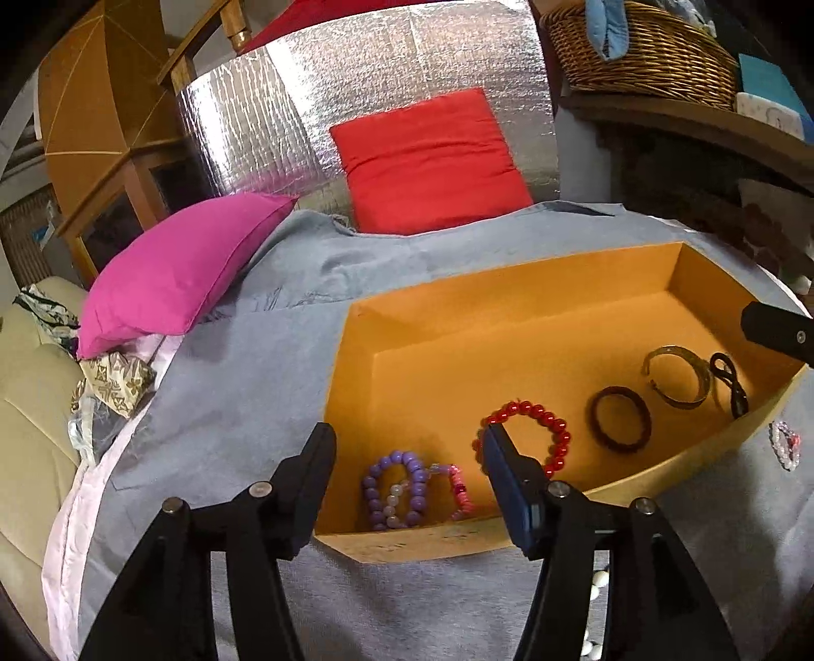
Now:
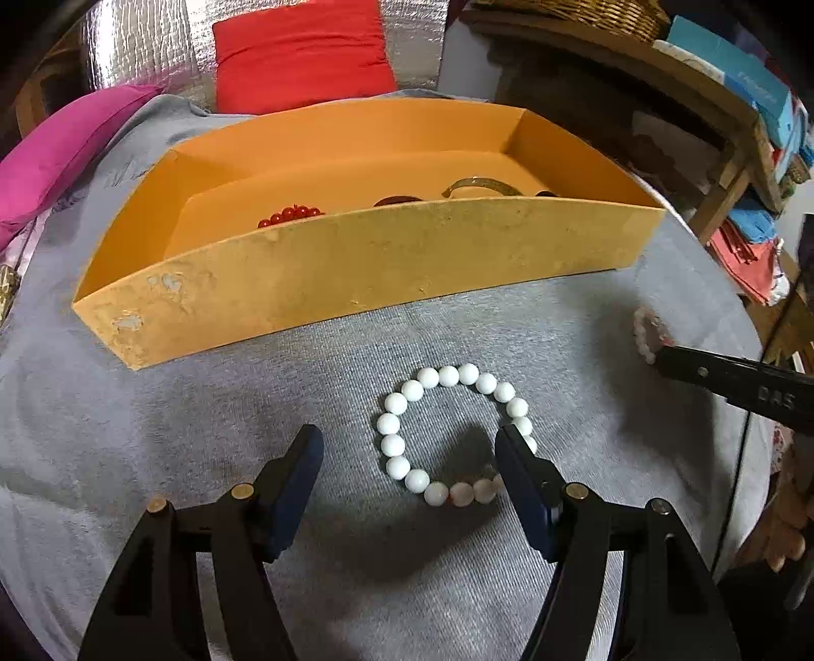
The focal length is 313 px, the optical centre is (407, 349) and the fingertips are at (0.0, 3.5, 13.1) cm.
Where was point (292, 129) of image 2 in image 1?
[477, 290]
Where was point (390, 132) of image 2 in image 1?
[568, 289]
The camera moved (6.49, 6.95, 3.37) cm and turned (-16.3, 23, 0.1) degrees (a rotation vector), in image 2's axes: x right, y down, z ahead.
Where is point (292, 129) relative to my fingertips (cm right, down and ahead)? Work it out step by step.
In image 1: (477, 290)
Lens distortion: too large to triangulate
Estimated depth ≈ 21.2 cm
Right of the camera ≈ -10.1 cm
Down from the camera ≈ -19.5 cm
From the fingertips = (right, down, depth) − fingertips = (-10.1, -19.5, 21.2) − (0.0, 3.5, 13.1) = (-10.1, -23.0, 8.1) cm
Is that point where the fingertips would close? no
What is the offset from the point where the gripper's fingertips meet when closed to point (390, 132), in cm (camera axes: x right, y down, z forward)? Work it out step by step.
In image 1: (568, 289)
Lens distortion: too large to triangulate
Estimated depth ≈ 24.5 cm
Right of the camera ≈ -1.5 cm
Down from the camera ≈ -20.6 cm
From the fingertips = (right, down, depth) − fingertips = (-1.5, -20.6, 24.5) − (0.0, 3.5, 13.1) = (-1.5, -24.1, 11.4) cm
Is that point where the fingertips would close? no
